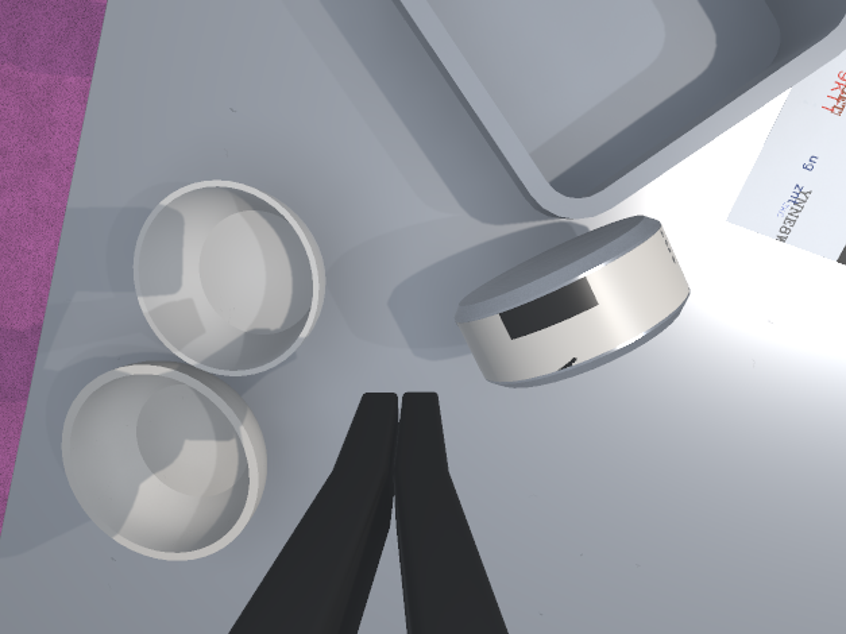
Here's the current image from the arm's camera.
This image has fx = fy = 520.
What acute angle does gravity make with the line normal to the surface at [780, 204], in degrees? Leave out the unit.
0
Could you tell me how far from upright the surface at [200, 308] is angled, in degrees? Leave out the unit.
26
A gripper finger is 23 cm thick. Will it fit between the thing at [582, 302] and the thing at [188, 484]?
No.
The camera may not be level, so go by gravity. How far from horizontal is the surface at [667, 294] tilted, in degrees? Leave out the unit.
44
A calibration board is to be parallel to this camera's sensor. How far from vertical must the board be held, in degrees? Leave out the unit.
76
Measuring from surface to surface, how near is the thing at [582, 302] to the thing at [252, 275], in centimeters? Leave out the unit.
6
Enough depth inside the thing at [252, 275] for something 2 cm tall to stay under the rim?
Yes.
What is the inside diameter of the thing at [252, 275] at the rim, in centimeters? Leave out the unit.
8
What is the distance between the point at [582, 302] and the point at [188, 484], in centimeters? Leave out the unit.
24
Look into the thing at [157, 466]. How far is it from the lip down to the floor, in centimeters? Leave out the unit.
3
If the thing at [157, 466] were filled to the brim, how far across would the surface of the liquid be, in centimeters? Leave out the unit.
10
